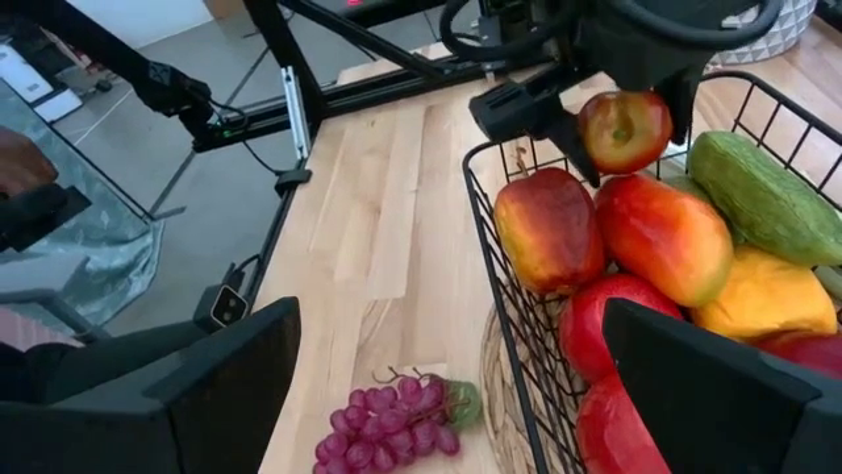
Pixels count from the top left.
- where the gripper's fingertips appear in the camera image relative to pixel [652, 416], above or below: above
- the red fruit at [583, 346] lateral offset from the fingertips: right: 9.4 cm
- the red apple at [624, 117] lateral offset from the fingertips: right: 12.9 cm
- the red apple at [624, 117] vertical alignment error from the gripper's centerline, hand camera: up: 3.2 cm
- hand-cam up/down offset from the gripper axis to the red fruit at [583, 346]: down: 10.2 cm
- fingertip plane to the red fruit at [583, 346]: 13.3 cm
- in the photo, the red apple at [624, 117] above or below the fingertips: above
